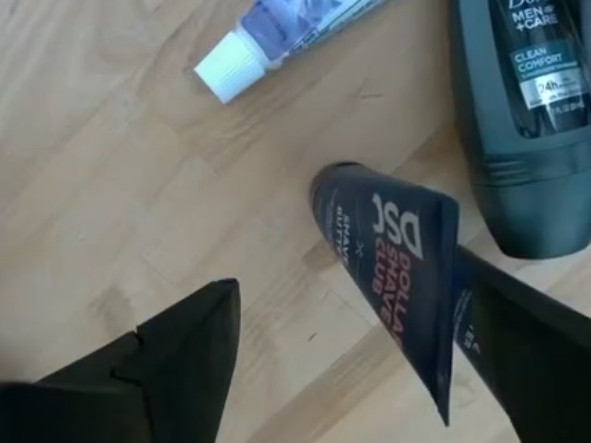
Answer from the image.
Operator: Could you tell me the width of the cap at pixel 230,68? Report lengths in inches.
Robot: 0.7in
